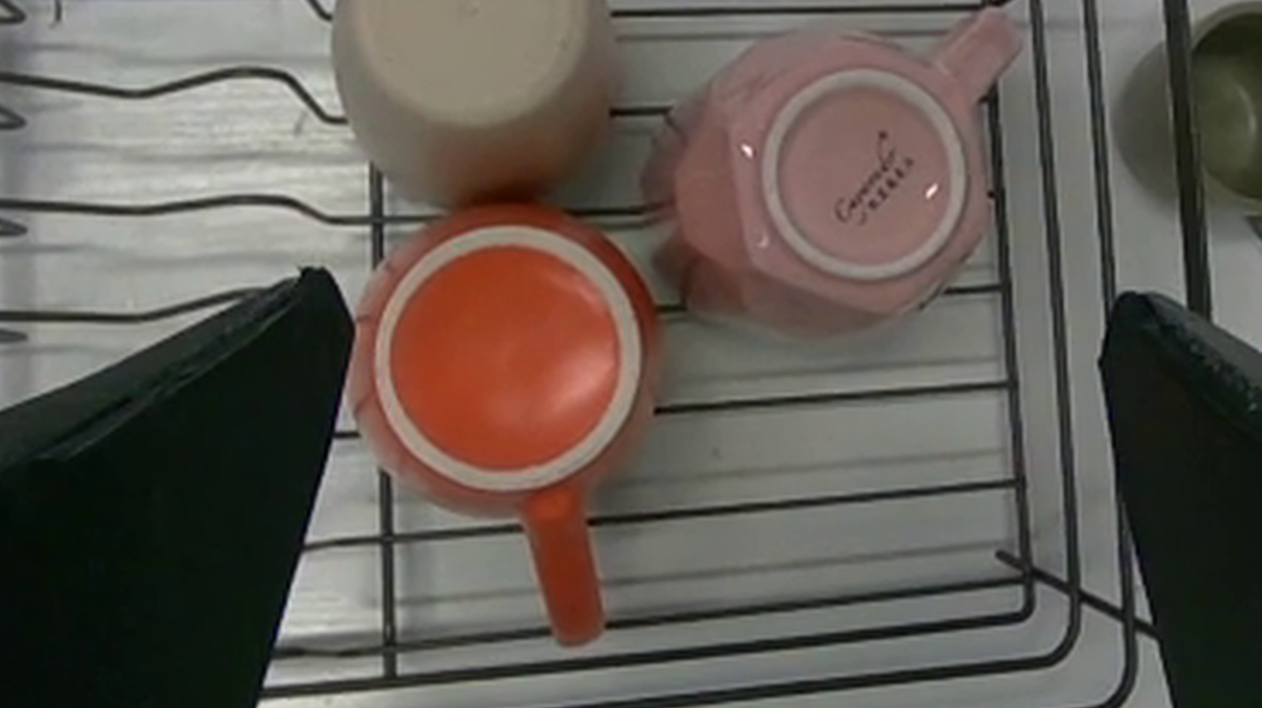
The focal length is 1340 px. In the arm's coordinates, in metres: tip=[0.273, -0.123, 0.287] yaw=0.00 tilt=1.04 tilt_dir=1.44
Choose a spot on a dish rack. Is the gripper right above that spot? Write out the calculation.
Dish rack: pixel (866, 566)
Where the gripper would land: (608, 335)
Offset right in the picture ≈ 0.094 m
Offset up in the picture ≈ -0.070 m
Picture right, in the arm's axes = (cos(yaw), sin(yaw)) = (cos(0.00), sin(0.00)) = (1.000, 0.000)
Picture up, in the arm's axes = (-sin(yaw), cos(yaw)) = (0.000, 1.000)
Move = offset right · picture right + offset up · picture up = 0.094 · (1.000, 0.000) + (-0.070) · (0.000, 1.000) = (0.094, -0.070) m
Goal = tip + move = (0.273, -0.123) + (0.094, -0.070) = (0.367, -0.193) m
Distance to move = √(0.094² + (-0.070)²) = 0.117 m
Lined up (within 0.02 m)? 0.117 ≥ 0.02, so no
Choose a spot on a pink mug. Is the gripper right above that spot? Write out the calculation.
Pink mug: pixel (822, 196)
Where the gripper would land: (608, 335)
Offset right in the picture ≈ 0.046 m
Offset up in the picture ≈ 0.031 m
Picture right, in the arm's axes = (cos(yaw), sin(yaw)) = (cos(0.00), sin(0.00)) = (1.000, 0.000)
Picture up, in the arm's axes = (-sin(yaw), cos(yaw)) = (0.000, 1.000)
Move = offset right · picture right + offset up · picture up = 0.046 · (1.000, 0.000) + 0.031 · (0.000, 1.000) = (0.046, 0.031) m
Goal = tip + move = (0.273, -0.123) + (0.046, 0.031) = (0.319, -0.092) m
Distance to move = √(0.046² + 0.031²) = 0.055 m
Lined up (within 0.02 m)? 0.055 ≥ 0.02, so no
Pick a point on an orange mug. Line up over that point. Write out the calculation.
Orange mug: pixel (501, 384)
Where the gripper would land: (608, 335)
Offset right in the picture ≈ -0.023 m
Offset up in the picture ≈ -0.011 m
Picture right, in the arm's axes = (cos(yaw), sin(yaw)) = (cos(0.00), sin(0.00)) = (1.000, 0.000)
Picture up, in the arm's axes = (-sin(yaw), cos(yaw)) = (0.000, 1.000)
Move = offset right · picture right + offset up · picture up = -0.023 · (1.000, 0.000) + (-0.011) · (0.000, 1.000) = (-0.023, -0.011) m
Goal = tip + move = (0.273, -0.123) + (-0.023, -0.011) = (0.250, -0.134) m
Distance to move = √((-0.023)² + (-0.011)²) = 0.025 m
Already lined up (within 0.02 m)? 0.025 ≥ 0.02, so no
